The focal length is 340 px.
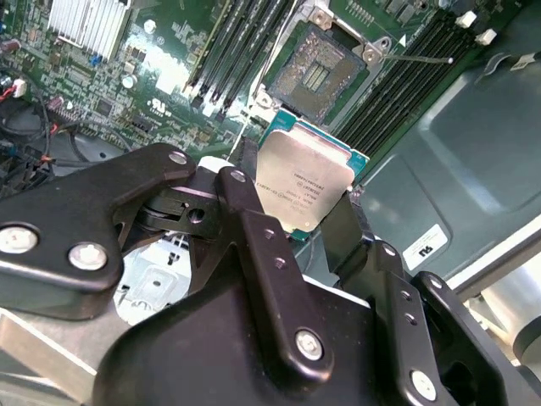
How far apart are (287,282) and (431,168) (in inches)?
7.97

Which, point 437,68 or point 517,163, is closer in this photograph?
point 517,163

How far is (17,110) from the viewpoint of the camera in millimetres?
276

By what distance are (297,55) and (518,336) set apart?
323 millimetres

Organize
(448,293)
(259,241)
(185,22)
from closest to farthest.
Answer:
(259,241) < (448,293) < (185,22)

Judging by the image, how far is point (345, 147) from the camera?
149 millimetres

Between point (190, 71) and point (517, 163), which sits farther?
point (190, 71)

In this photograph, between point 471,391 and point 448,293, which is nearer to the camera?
point 471,391

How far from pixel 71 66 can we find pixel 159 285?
0.185m

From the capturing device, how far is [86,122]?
278 mm

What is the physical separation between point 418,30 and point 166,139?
213mm

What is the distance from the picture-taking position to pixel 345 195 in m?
0.148

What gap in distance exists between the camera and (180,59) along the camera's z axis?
0.252 metres

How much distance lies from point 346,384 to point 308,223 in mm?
95

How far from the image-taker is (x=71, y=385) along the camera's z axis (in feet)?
0.184

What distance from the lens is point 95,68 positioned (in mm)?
256

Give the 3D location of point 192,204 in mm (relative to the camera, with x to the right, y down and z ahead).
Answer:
(-23, 1, 101)

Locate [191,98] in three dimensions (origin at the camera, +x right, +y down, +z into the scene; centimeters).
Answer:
(-6.4, -8.4, 26.8)

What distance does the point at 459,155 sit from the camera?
0.725ft

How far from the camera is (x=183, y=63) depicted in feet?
0.830

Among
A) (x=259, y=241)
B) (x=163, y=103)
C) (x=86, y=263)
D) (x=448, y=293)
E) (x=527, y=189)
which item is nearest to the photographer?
(x=86, y=263)

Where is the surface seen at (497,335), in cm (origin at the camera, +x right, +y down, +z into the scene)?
(24.0, 14.0, 35.2)

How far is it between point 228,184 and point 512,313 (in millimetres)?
349
